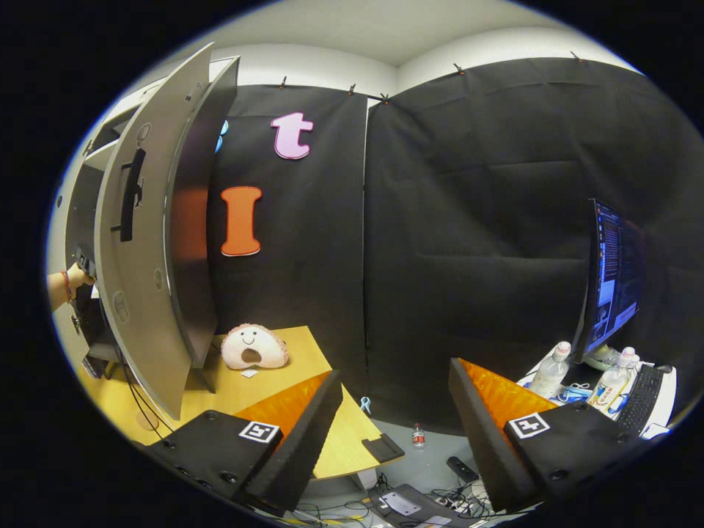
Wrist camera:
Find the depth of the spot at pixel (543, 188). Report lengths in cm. about 49.3 centimetres
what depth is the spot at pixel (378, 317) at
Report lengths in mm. about 1072 millimetres
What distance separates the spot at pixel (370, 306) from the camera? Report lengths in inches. about 43.2 inches
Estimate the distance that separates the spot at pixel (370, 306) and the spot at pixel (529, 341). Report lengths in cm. about 72.4 centimetres
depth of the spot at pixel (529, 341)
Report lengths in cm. about 56.5 centimetres
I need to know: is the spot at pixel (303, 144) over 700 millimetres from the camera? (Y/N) Y
